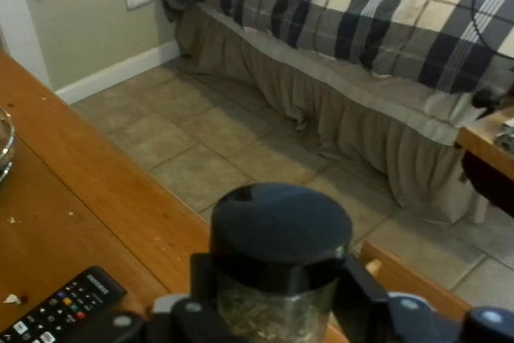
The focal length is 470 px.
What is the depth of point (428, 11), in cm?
133.6
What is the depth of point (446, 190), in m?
1.547
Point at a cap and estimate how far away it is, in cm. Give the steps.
Pixel: (281, 226)
Edges: (210, 229), (347, 248)
Size in the image = sqrt((347 - 210)^2 + (248 - 229)^2) = 138 px
True size ≈ 4.1 cm
Distance = focal length * true size / size in the image = 470 * 4.1 / 138 = 14.0 cm
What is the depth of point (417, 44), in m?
1.361
